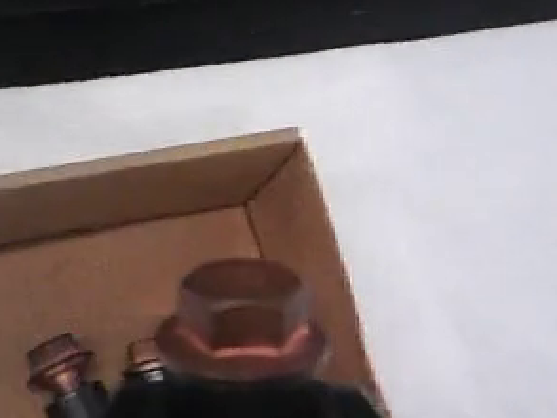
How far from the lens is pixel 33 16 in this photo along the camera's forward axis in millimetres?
313

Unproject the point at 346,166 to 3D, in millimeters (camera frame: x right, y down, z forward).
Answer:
(25, -16, 343)

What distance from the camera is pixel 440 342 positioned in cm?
33.3

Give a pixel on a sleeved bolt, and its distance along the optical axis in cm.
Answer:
(242, 322), 10.4 cm

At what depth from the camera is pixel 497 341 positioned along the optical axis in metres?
0.343

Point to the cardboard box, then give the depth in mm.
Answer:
(6, 215), 243 mm

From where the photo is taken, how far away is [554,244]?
1.209 ft

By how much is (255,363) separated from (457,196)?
0.267 meters

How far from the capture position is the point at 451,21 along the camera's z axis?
15.21 inches

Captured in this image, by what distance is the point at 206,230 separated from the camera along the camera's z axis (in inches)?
11.58

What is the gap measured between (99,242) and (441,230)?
0.442 ft

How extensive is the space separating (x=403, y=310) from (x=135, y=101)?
11.8 centimetres

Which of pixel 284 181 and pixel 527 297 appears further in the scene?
pixel 527 297

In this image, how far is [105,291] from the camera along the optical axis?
0.274m

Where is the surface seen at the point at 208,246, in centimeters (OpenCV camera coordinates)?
(-2.2, 1.2, 29.2)

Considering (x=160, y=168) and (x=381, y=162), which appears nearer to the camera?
(x=160, y=168)

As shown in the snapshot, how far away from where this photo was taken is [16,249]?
0.267 metres

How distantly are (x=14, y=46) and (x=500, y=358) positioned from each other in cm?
20.1

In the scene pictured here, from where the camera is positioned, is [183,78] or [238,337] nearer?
[238,337]
